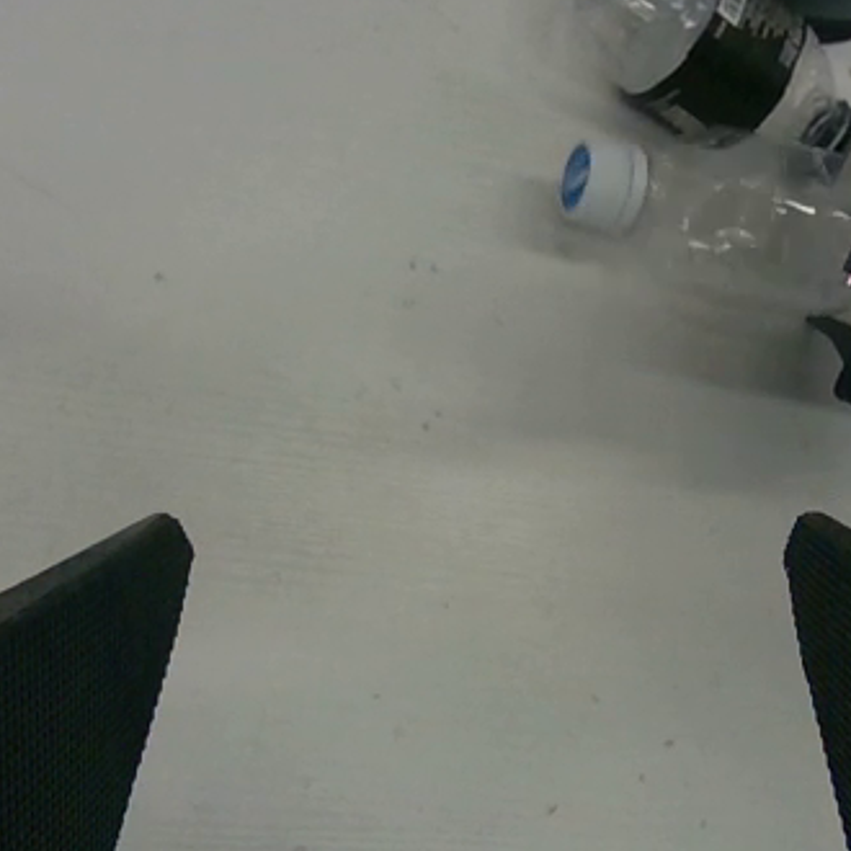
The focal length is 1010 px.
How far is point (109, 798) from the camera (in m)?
0.125
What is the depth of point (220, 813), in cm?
30.4
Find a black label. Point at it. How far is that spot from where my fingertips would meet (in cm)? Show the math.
Where the fingertips would meet: pixel (474, 587), depth ≈ 14.8 cm
Black label: pixel (733, 76), depth ≈ 36.9 cm
Forward = object depth − fingertip depth = 36.9 − 14.8 = 22.1 cm
Right of the fingertips ≈ 8.3 cm
Down from the fingertips ≈ -15.1 cm
Total distance = √(forward² + right² + down²) = √(22.1² + 8.3² + (-15.1)²) = 28.0 cm
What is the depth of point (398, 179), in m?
0.366
